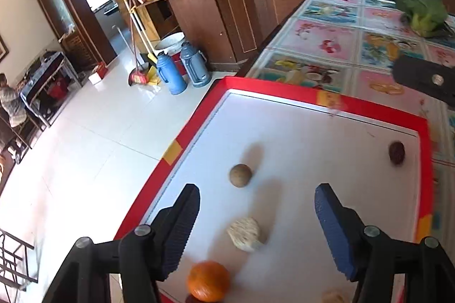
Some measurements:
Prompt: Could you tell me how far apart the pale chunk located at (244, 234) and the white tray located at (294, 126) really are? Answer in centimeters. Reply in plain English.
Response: A string stretched from the pale chunk located at (244, 234) to the white tray located at (294, 126) would measure 13.3 centimeters.

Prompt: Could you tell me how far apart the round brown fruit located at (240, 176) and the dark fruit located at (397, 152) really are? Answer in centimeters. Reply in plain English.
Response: A string stretched from the round brown fruit located at (240, 176) to the dark fruit located at (397, 152) would measure 15.8 centimeters.

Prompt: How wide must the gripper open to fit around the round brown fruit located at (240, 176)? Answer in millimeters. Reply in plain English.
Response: The round brown fruit located at (240, 176) measures 22 millimeters across.

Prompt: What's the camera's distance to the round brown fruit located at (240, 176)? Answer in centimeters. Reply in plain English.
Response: From the lens, the round brown fruit located at (240, 176) is about 19.4 centimeters away.

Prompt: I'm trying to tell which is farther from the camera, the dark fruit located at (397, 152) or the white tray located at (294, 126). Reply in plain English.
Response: Of the dark fruit located at (397, 152) and the white tray located at (294, 126), the one with the larger depth is the white tray.

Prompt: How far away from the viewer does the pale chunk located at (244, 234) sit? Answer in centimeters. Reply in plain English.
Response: The depth of the pale chunk located at (244, 234) is 15.1 centimeters.

